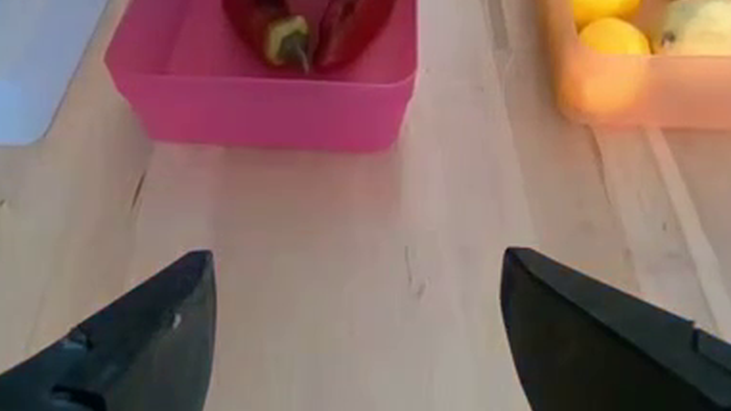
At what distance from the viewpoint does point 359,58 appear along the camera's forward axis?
17.60 inches

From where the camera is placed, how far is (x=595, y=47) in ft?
1.316

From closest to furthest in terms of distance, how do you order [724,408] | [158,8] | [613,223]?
[724,408], [613,223], [158,8]

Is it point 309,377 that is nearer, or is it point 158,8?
point 309,377

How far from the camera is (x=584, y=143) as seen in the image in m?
0.411

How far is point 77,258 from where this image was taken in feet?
1.154

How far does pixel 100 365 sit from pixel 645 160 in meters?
0.397

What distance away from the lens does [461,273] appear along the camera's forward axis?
35.5 centimetres

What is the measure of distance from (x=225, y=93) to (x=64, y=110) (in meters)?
0.146

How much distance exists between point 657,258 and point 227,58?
0.306 m

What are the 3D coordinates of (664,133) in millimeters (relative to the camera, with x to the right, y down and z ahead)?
(189, -47, 418)

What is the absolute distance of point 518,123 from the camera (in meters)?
0.420

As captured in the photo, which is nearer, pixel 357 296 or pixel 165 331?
pixel 165 331

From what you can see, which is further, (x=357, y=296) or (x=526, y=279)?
(x=357, y=296)

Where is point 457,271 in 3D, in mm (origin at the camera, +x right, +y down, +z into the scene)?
(50, 36, 356)

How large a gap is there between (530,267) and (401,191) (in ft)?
0.944

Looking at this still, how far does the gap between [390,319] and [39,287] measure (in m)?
0.199

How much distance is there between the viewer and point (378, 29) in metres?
0.456

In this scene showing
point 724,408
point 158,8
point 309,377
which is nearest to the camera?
point 724,408

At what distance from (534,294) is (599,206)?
0.309 metres

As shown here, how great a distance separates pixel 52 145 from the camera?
0.400m

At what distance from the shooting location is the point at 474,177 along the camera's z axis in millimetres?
394

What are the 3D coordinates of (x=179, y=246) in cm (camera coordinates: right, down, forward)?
(-11.0, 2.4, 35.9)
